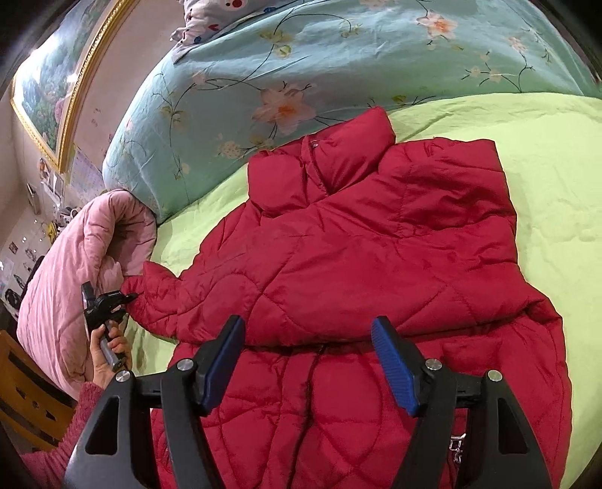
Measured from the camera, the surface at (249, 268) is 22.2 centimeters away.
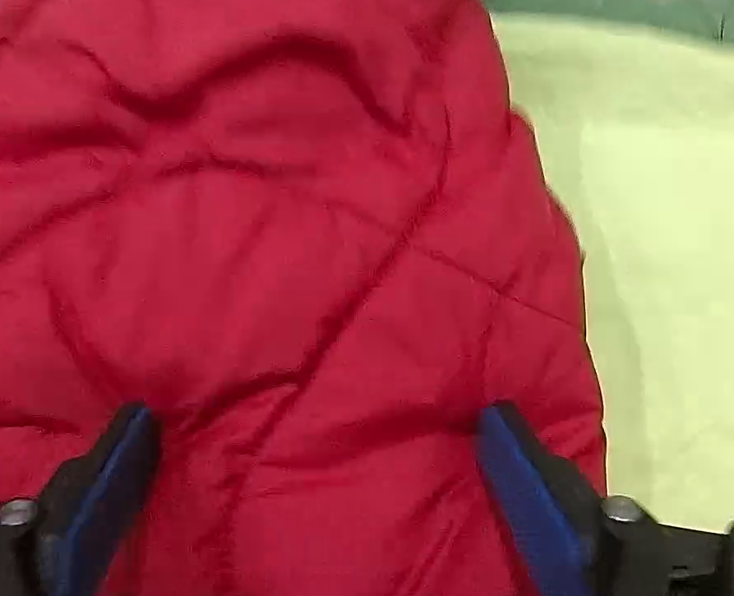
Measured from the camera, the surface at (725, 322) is 17.5 centimeters away.
